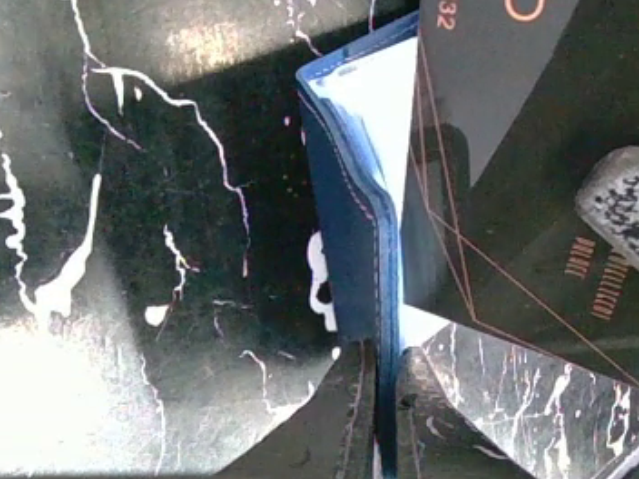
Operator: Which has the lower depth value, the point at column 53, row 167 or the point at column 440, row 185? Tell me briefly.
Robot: I'd say the point at column 440, row 185.
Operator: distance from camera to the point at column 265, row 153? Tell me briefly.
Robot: Roughly 20.0 centimetres from the viewpoint.
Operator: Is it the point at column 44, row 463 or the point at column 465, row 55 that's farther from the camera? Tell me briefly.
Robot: The point at column 44, row 463 is deeper.
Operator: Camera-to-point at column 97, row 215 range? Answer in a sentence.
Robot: The camera is 17.3 centimetres from the point at column 97, row 215.
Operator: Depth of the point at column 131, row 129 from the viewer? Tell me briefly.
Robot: Roughly 17.5 centimetres.
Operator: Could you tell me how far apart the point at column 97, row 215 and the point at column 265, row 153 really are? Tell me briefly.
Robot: ~4.9 centimetres
